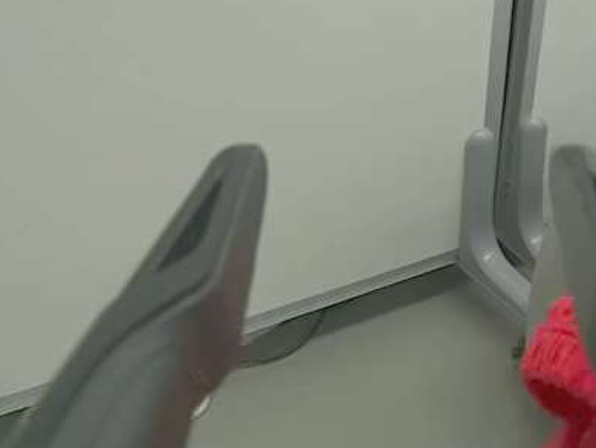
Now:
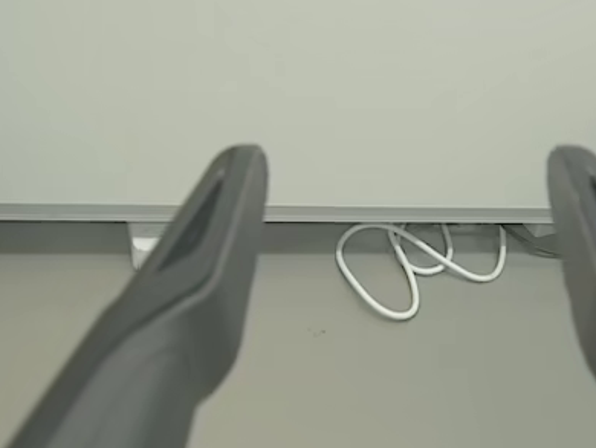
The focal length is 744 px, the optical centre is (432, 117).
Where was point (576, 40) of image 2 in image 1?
[213, 148]
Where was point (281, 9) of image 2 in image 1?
out of view
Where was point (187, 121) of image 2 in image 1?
out of view
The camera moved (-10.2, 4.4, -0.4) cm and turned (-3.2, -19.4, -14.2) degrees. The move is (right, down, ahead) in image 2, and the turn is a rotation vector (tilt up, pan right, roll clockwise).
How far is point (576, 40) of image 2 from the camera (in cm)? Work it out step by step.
Match in image 1: (213, 148)
Lens distortion: small
Without the rotation = (213, 148) rotated by (3.2, 19.4, 14.2) degrees = (473, 84)
Disparity in x = 473 - 576 = -103 px
Pixels from centre = 473 - 432 = 41 px
Depth = (focal length · move right - pixels from centre · move ahead) / disparity = (744 · (-10.2) - 41 · (-0.4)) / (-103) = (-7588.8 - (-16.4)) / (-103) = -7572.4 / (-103) = 73.5 cm
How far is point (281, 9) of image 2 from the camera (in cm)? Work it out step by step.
Match in image 1: out of view, so can't triangulate
Depth by eye ≈ 67.3 cm
